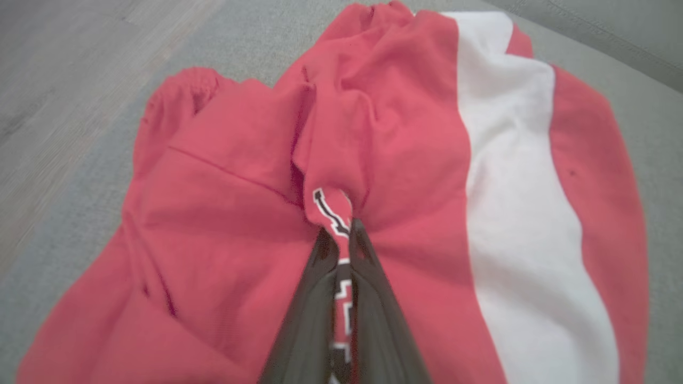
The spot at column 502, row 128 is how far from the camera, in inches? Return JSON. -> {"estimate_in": 4.0}
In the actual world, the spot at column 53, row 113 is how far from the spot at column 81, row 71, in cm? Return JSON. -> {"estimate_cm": 12.0}
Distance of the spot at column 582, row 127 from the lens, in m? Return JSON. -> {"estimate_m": 0.098}
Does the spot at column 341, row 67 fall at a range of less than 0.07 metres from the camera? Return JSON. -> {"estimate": false}
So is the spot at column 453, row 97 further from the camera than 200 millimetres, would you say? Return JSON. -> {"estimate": false}
